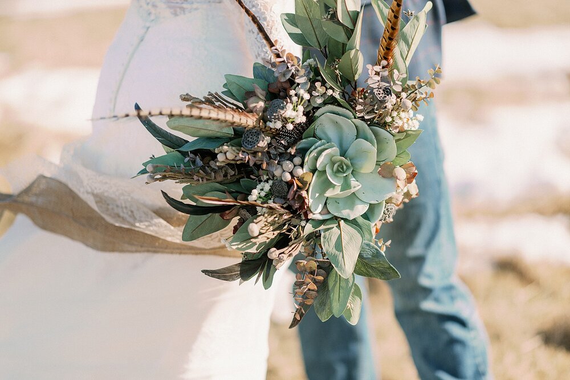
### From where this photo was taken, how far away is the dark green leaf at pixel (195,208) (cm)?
107.8 centimetres or so.

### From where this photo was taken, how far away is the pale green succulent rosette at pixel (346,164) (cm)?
103.5 centimetres or so.

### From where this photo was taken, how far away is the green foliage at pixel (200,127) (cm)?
101.0 centimetres or so.

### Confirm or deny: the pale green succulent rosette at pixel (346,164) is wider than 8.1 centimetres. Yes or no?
yes

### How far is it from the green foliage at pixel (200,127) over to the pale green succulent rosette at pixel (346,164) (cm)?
The distance is about 19.2 centimetres.

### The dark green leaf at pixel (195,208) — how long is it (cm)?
around 9.1 centimetres

